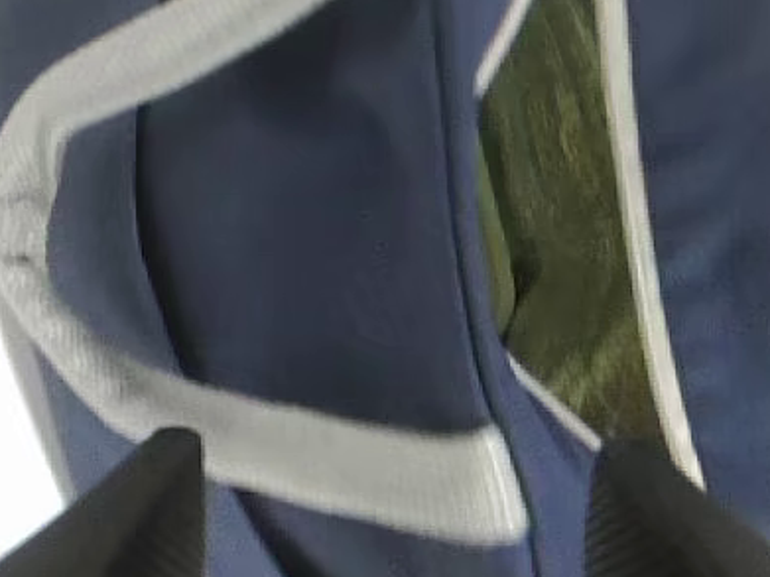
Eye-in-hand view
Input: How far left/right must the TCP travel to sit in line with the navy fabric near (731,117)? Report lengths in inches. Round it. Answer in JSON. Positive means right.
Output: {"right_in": 4}
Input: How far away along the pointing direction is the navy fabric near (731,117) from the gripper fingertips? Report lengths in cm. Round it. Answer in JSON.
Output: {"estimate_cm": 16}
